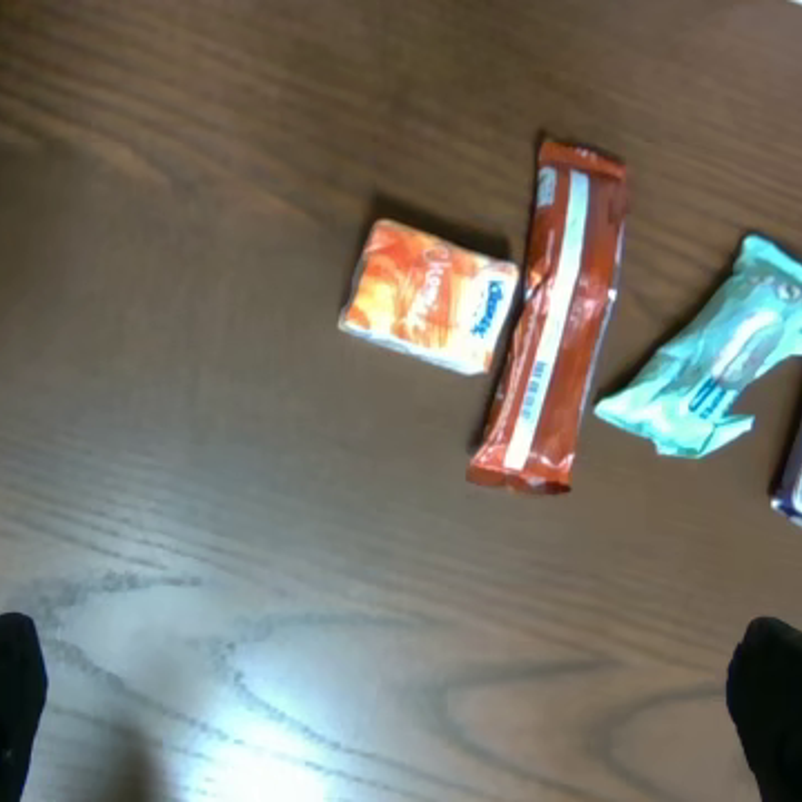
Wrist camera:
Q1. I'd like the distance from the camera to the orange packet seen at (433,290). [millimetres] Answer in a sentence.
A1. Measured from the camera, the orange packet seen at (433,290) is 335 millimetres away.

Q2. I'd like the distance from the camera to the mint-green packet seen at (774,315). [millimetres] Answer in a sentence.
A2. Measured from the camera, the mint-green packet seen at (774,315) is 344 millimetres away.

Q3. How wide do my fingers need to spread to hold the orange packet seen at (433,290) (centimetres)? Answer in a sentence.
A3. A grasp on the orange packet seen at (433,290) requires a jaw opening of about 7.3 centimetres.

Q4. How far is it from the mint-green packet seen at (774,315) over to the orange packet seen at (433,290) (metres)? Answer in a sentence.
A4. The actual distance between the mint-green packet seen at (774,315) and the orange packet seen at (433,290) is close to 0.164 metres.

